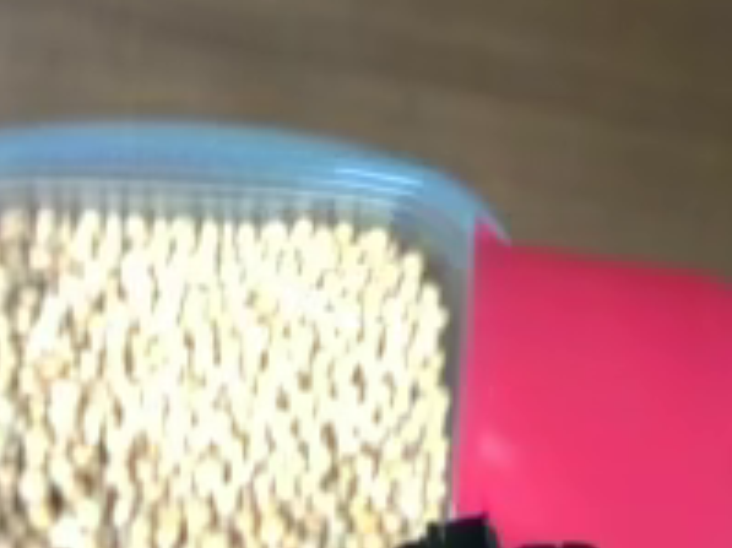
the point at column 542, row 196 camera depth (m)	0.40
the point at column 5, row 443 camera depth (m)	0.29
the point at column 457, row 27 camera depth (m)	0.39
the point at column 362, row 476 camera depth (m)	0.31
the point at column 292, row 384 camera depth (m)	0.31
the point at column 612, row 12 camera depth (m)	0.42
